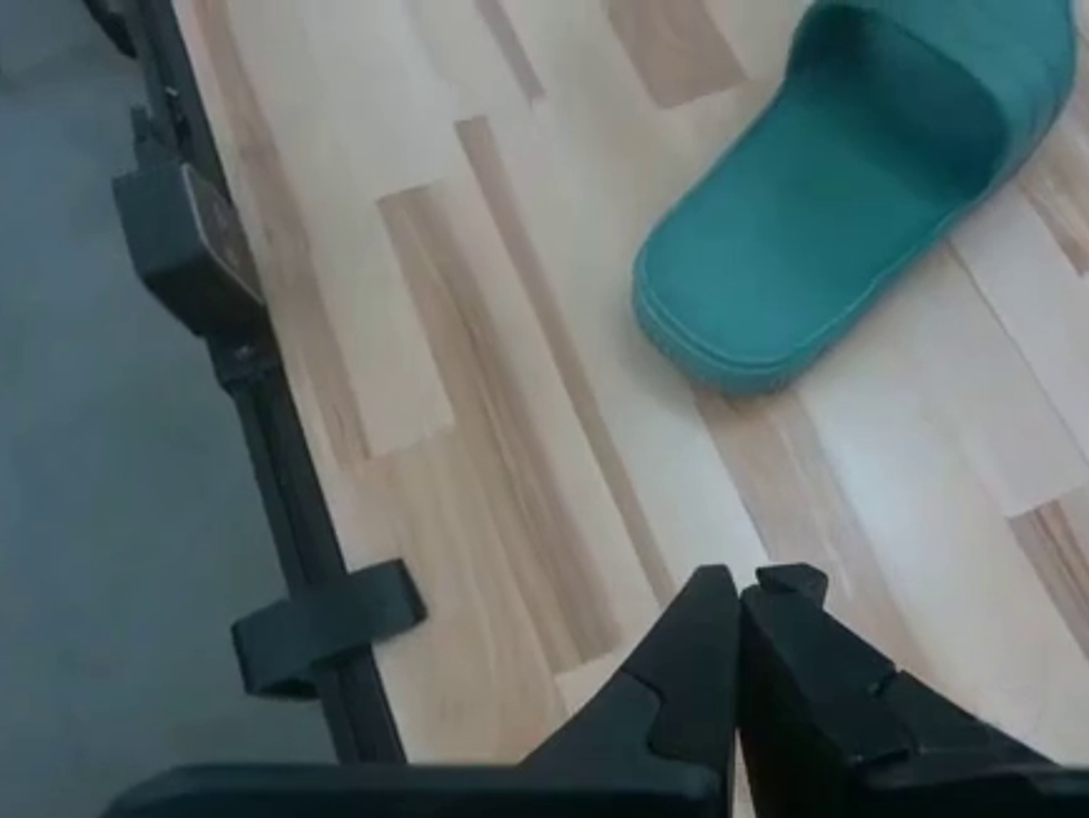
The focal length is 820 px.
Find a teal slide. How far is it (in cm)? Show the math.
Pixel: (907, 121)
Opposite edges: (780, 89), (933, 242)
Size in the image = √((933 − 780)² + (242 − 89)²) = 216 px
True size ≈ 9.1 cm
Distance = focal length × true size / size in the image = 820 × 9.1 / 216 = 34.5 cm
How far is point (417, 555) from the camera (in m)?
0.296
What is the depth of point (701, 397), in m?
0.321
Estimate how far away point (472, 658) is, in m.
0.284
